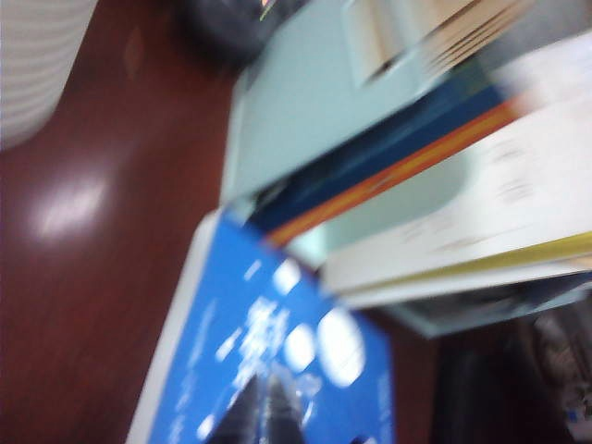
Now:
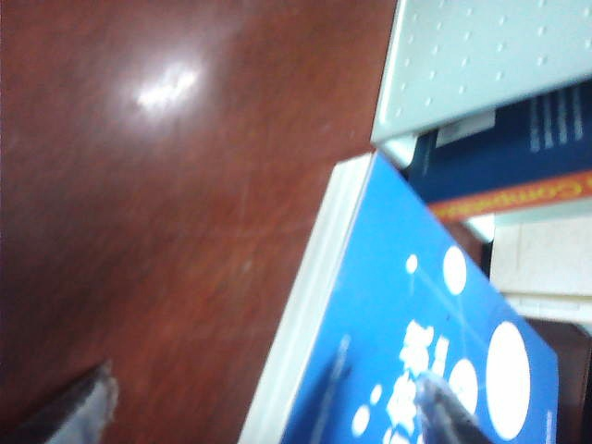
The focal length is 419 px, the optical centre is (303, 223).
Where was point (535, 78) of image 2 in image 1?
[292, 159]
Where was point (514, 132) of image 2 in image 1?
[294, 187]
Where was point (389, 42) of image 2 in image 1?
[230, 148]
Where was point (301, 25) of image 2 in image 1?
[170, 145]
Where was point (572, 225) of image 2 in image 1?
[361, 241]
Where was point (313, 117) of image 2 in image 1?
[182, 193]
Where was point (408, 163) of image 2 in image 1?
[249, 214]
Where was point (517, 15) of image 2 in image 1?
[285, 129]
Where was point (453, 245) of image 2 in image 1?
[282, 257]
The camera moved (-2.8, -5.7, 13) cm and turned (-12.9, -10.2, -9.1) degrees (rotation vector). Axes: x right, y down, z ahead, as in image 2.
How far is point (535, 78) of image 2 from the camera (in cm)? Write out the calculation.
Match in image 1: (292, 159)
Lens distortion: small
Without the rotation = (292, 159) rotated by (12.9, 10.2, 9.1) degrees = (388, 61)
Shift in x = 388 − 535 = -147 px
Pixels from centre = 388 − 303 = 85 px
Depth = (focal length × move right − pixels from centre × move ahead) / shift = (419 × (-2.8) − 85 × 13) / (-147) = (-1173.2 − 1105) / (-147) = -2278.2 / (-147) = 15.5 cm
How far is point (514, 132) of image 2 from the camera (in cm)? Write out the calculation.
Match in image 1: (294, 187)
Lens distortion: small
Without the rotation = (294, 187) rotated by (12.9, 10.2, 9.1) degrees = (385, 92)
Shift in x = 385 − 514 = -129 px
Pixels from centre = 385 − 303 = 82 px
Depth = (focal length × move right − pixels from centre × move ahead) / shift = (419 × (-2.8) − 82 × 13) / (-129) = (-1173.2 − 1066) / (-129) = -2239.2 / (-129) = 17.4 cm
